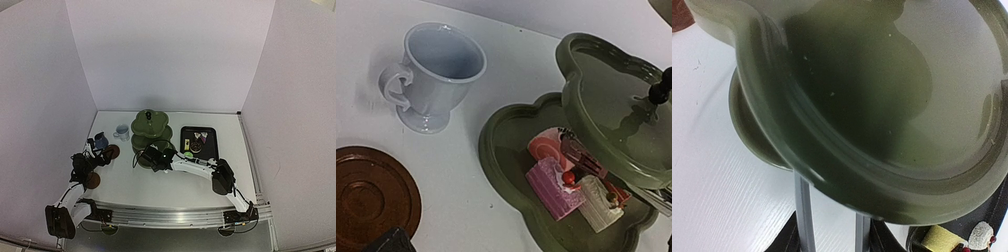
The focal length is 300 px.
[request] How far to go forward till I'm level with the three-tier stand located at (622, 115)? Roughly is fine.
[reply] I'd say 19 centimetres.
[request] What's the horizontal offset of the three-tier stand located at (622, 115) from the tool tip in this view? Roughly is fine.
[reply] Something like 8 centimetres to the right.
